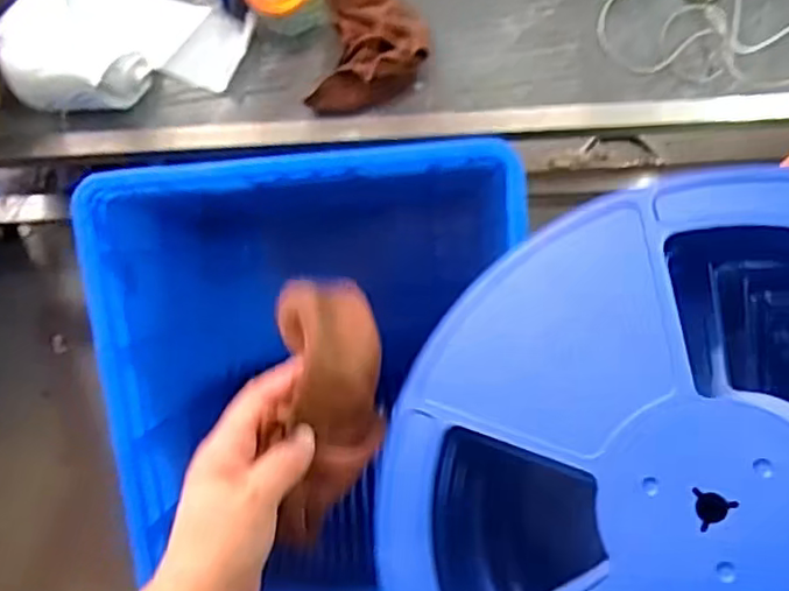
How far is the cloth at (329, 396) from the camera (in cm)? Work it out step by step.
Endpoints: (339, 279), (308, 546)
Physical span ≈ 16.1 cm
Apparent span = √((339 − 308)² + (546 − 279)²) = 269 px
Focal length ≈ 730 px
Distance = focal length × physical span ÷ apparent span = 730 × 16.1 ÷ 269 = 43.7 cm
